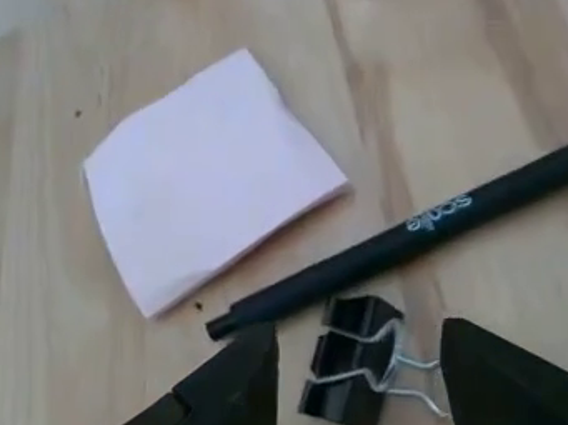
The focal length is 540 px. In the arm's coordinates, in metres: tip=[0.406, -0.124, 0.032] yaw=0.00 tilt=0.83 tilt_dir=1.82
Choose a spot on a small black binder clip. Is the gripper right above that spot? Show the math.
Small black binder clip: at (345, 379)
Going straight down, the gripper lands at: (376, 368)
Offset right in the picture ≈ -0.007 m
Offset up in the picture ≈ -0.002 m
Picture right, in the arm's axes = (cos(yaw), sin(yaw)) = (cos(0.00), sin(0.00)) = (1.000, 0.000)
Picture up, in the arm's axes = (-sin(yaw), cos(yaw)) = (0.000, 1.000)
Move = offset right × picture right + offset up × picture up = -0.007 × (1.000, 0.000) + (-0.002) × (0.000, 1.000) = (-0.007, -0.002) m
New position = tip + move = (0.406, -0.124) + (-0.007, -0.002) = (0.399, -0.126) m
Distance to move = √((-0.007)² + (-0.002)²) = 0.007 m
Lined up (within 0.02 m)? 0.007 < 0.02, so yes
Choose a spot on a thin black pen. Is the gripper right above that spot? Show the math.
Thin black pen: at (460, 212)
Going straight down, the gripper lands at: (376, 368)
Offset right in the picture ≈ 0.026 m
Offset up in the picture ≈ 0.041 m
Picture right, in the arm's axes = (cos(yaw), sin(yaw)) = (cos(0.00), sin(0.00)) = (1.000, 0.000)
Picture up, in the arm's axes = (-sin(yaw), cos(yaw)) = (0.000, 1.000)
Move = offset right × picture right + offset up × picture up = 0.026 × (1.000, 0.000) + 0.041 × (0.000, 1.000) = (0.026, 0.041) m
New position = tip + move = (0.406, -0.124) + (0.026, 0.041) = (0.432, -0.083) m
Distance to move = √(0.026² + 0.041²) = 0.049 m
Lined up (within 0.02 m)? 0.049 ≥ 0.02, so no
